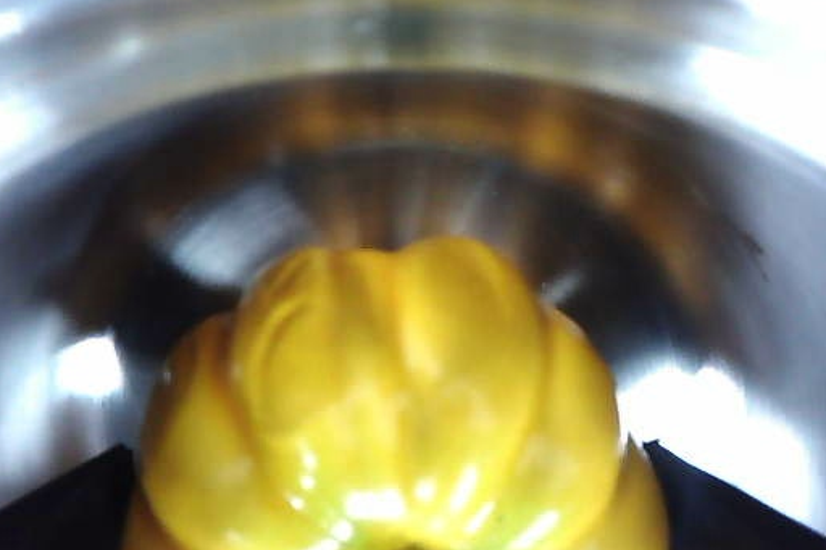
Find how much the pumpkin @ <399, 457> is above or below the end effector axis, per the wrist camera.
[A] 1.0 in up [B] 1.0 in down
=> [A]
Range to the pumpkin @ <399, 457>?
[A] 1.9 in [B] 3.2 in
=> [B]
